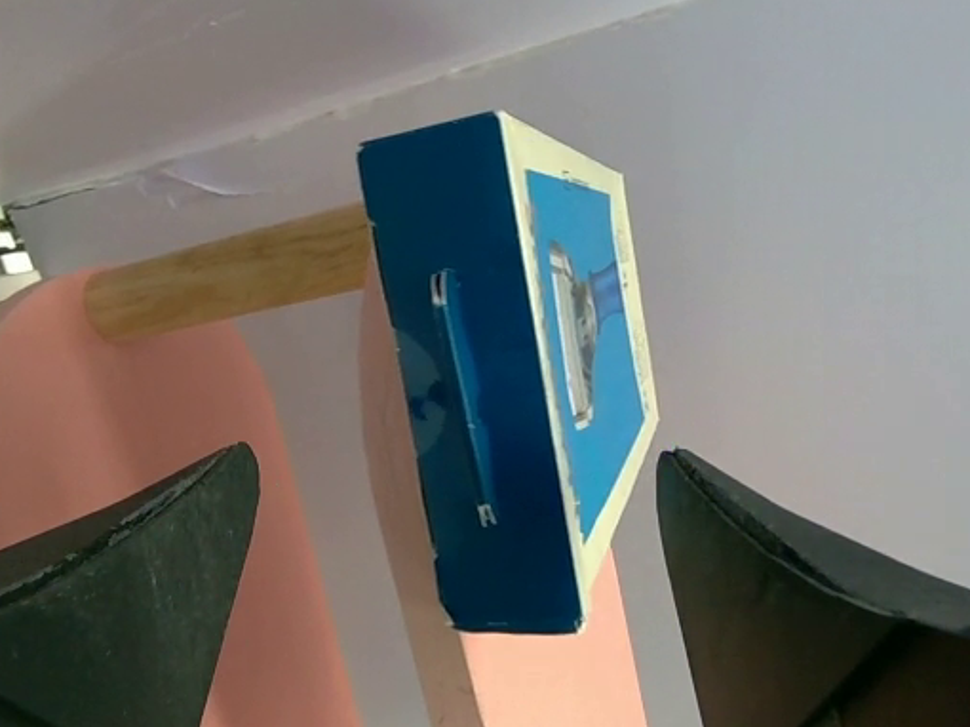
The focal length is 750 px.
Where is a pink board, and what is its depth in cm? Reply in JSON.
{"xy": [56, 421], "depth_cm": 27.6}
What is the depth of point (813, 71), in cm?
33.2
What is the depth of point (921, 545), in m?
0.366
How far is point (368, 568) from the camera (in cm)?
48.3
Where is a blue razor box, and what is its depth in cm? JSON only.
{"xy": [503, 240], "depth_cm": 15.6}
